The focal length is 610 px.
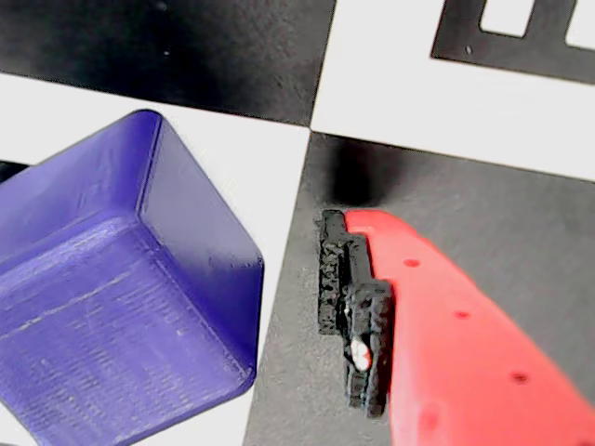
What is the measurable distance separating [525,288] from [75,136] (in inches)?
3.42

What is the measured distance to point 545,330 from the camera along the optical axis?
121mm

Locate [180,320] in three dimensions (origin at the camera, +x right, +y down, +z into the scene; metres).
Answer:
(-0.017, 0.013, 0.075)

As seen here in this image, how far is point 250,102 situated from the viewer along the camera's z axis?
9.9 cm

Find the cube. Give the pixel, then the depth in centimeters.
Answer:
(122, 296), 7.4 centimeters

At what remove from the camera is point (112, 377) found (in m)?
0.08

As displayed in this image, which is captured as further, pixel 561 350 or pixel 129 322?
pixel 561 350

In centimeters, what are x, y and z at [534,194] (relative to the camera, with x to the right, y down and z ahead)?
(3.8, -0.4, 10.7)

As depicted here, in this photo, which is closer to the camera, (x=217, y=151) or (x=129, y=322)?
(x=129, y=322)

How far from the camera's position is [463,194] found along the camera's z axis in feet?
0.35

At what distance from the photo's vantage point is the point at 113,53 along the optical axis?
3.78 inches

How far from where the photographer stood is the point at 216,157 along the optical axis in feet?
0.34

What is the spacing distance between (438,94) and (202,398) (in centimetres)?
6.0

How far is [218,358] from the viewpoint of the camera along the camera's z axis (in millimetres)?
78

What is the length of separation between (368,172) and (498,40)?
3.0 cm

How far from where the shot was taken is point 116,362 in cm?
7.7

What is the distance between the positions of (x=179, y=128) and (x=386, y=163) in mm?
35
